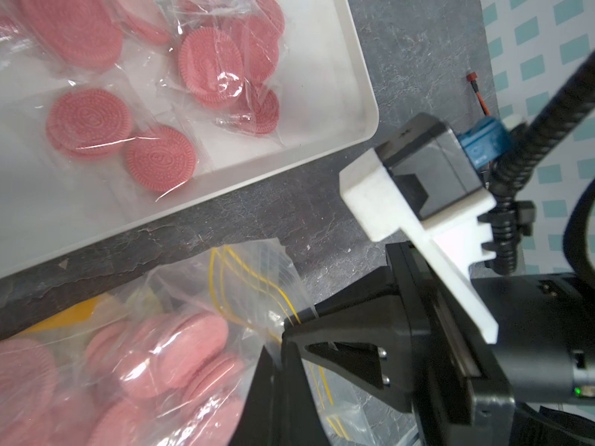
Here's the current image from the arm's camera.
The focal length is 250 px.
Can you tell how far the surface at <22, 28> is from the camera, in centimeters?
11.7 cm

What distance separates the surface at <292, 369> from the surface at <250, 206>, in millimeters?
152 mm

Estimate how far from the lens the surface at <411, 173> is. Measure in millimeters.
94 mm

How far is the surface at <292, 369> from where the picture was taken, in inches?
3.1 in

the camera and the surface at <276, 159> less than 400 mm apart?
Yes

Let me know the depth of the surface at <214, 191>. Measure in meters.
0.192 m

